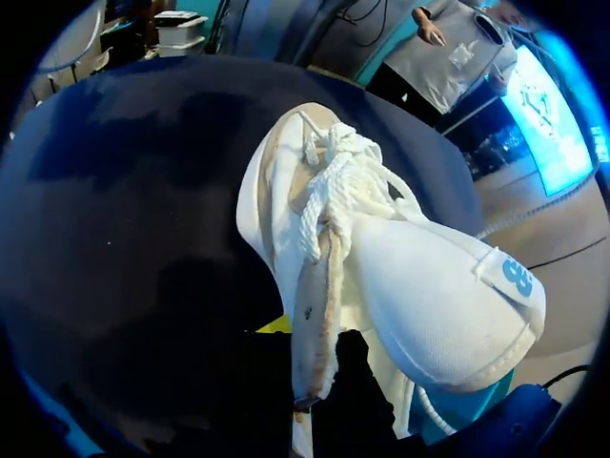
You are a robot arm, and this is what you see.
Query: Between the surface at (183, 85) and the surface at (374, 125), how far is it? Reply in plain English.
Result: That's roughly 36.6 centimeters.
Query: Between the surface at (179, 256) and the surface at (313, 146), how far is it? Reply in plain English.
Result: That's roughly 15.9 centimeters.
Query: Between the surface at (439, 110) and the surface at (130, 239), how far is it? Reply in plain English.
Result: That's roughly 111.2 centimeters.
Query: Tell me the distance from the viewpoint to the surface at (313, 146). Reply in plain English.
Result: Estimated at 10.4 centimeters.
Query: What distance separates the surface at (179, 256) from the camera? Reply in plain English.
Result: Depth: 17.0 centimeters.
